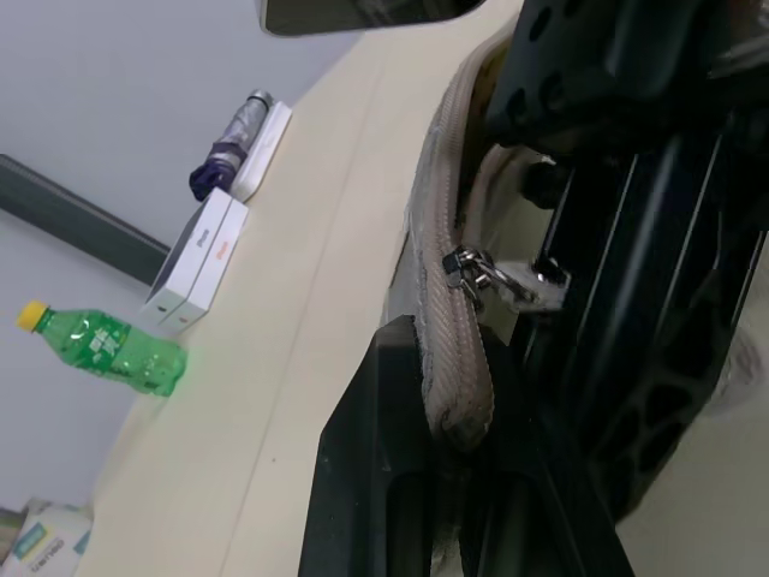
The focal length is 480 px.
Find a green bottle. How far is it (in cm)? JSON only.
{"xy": [101, 349], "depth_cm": 44.8}
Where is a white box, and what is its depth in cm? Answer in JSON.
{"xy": [198, 266], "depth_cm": 54.6}
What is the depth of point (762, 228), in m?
0.069
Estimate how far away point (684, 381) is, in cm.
7.2
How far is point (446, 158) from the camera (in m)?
0.088
